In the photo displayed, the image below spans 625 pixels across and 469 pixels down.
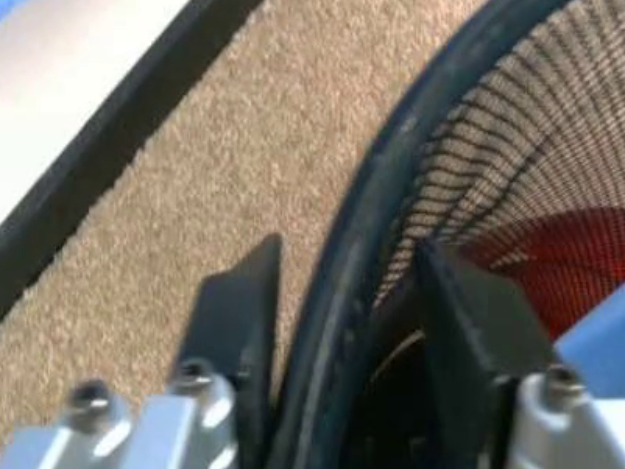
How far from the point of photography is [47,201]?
32.7 centimetres

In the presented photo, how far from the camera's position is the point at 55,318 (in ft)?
1.143

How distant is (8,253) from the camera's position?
0.322 metres

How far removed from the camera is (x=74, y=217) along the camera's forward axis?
354 millimetres

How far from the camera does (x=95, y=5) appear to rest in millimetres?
283

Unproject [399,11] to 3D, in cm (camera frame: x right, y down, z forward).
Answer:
(6.8, -13.0, 40.3)

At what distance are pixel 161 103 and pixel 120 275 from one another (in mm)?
96

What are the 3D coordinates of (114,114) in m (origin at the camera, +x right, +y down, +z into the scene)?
(-0.130, -0.059, 0.335)

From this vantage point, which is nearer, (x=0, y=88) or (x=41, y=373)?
(x=0, y=88)

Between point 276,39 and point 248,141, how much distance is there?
0.066m

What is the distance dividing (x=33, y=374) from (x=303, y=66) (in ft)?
0.834

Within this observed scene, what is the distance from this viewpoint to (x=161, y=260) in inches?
14.11

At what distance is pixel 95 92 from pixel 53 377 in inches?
5.79

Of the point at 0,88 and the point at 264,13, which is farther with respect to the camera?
the point at 264,13

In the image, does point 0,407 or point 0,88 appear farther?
point 0,407

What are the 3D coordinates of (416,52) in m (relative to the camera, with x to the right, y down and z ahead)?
(0.081, -0.105, 0.397)

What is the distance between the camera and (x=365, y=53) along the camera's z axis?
395 mm

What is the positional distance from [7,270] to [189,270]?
11.7 cm

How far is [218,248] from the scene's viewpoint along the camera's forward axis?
0.361 metres

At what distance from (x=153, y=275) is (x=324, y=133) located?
0.146 metres

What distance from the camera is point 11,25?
246mm
